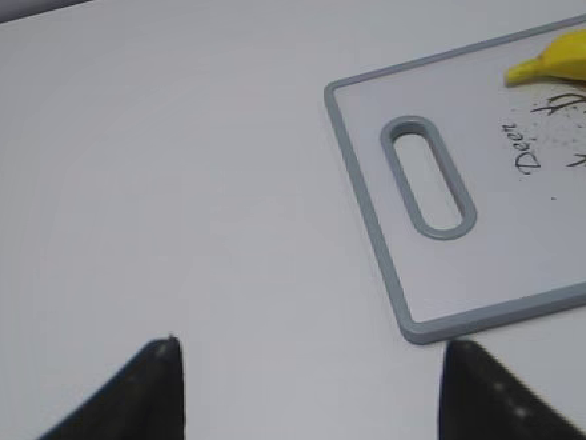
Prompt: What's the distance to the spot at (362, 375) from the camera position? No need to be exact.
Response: about 35 centimeters

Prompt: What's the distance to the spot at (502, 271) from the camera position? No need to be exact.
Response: about 37 centimeters

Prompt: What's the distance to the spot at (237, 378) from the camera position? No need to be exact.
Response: about 37 centimeters

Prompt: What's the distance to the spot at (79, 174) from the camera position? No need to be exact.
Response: about 50 centimeters

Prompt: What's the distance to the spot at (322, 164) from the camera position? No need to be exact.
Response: about 46 centimeters

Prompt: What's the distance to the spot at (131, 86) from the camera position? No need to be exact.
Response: about 55 centimeters

